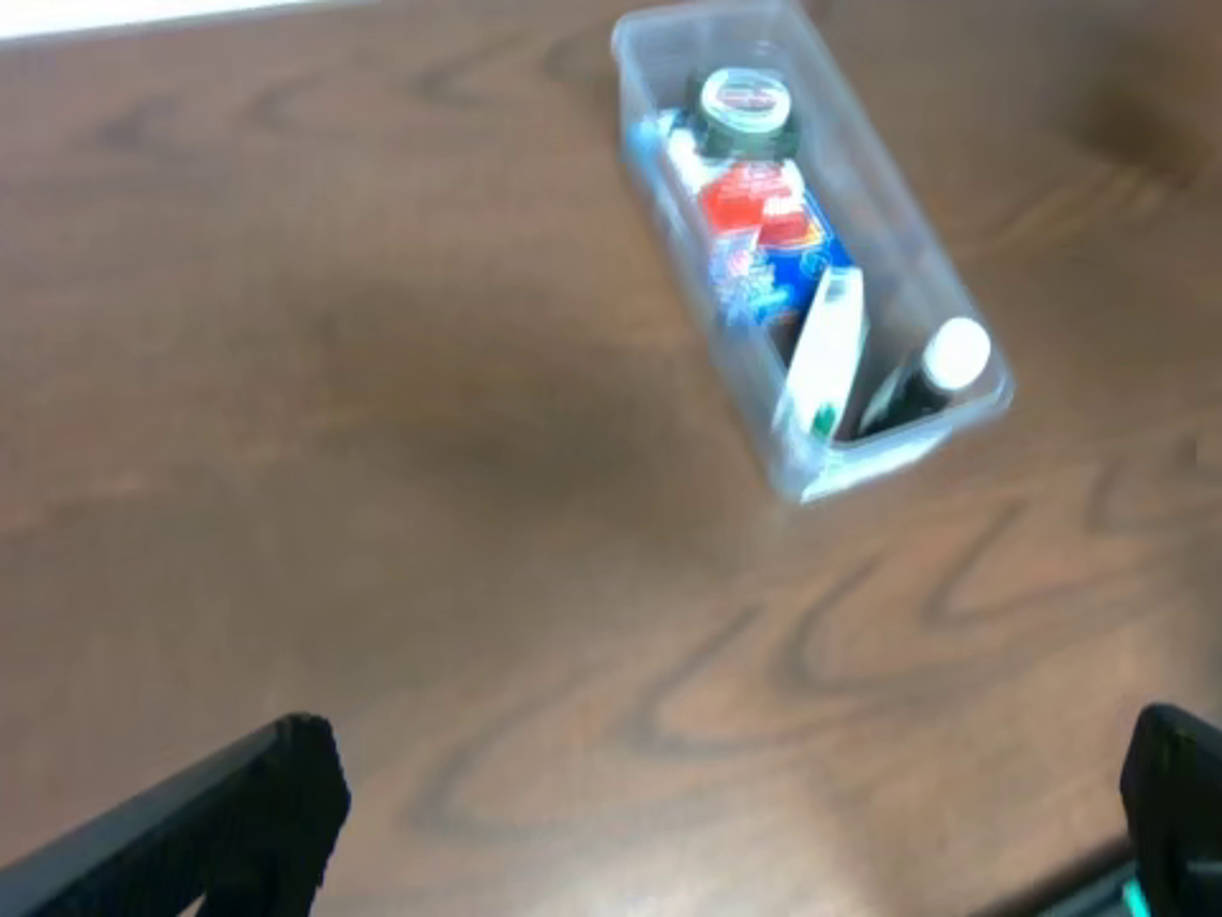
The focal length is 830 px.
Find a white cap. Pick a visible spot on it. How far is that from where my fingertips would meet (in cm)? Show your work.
Where the fingertips would meet: pixel (706, 752), depth: about 9.5 cm
White cap: pixel (958, 345), depth: about 43.7 cm
Ahead = object depth - fingertip depth = 43.7 - 9.5 = 34.2 cm
Right of the fingertips: about 13.0 cm
Down from the fingertips: about -9.4 cm
Straight-line distance = sqrt(ahead^2 + right^2 + down^2) = sqrt(34.2^2 + 13.0^2 + (-9.4)^2) = 37.8 cm
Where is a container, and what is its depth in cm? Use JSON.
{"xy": [874, 215], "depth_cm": 51.8}
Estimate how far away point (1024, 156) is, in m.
0.662
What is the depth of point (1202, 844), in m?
0.074
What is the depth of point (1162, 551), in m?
0.548
